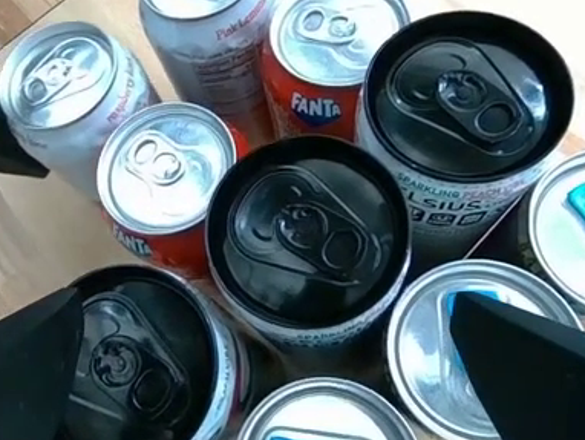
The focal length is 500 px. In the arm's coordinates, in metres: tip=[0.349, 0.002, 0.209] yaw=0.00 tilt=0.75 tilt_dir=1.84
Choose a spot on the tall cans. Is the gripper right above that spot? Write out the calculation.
Tall cans: pixel (308, 232)
Going straight down, the gripper lands at: (293, 322)
Gap right in the picture: about 0.006 m
Gap up in the picture: about 0.024 m
Picture right, in the arm's axes = (cos(yaw), sin(yaw)) = (cos(0.00), sin(0.00)) = (1.000, 0.000)
Picture up, in the arm's axes = (-sin(yaw), cos(yaw)) = (0.000, 1.000)
Move = gap right * picture right + gap up * picture up = 0.006 * (1.000, 0.000) + 0.024 * (0.000, 1.000) = (0.006, 0.024) m
Target = tip + move = (0.349, 0.002) + (0.006, 0.024) = (0.355, 0.026) m
Length of the move = sqrt(0.006^2 + 0.024^2) = 0.025 m
Lined up (within 0.02 m)? 0.025 >= 0.02, so no
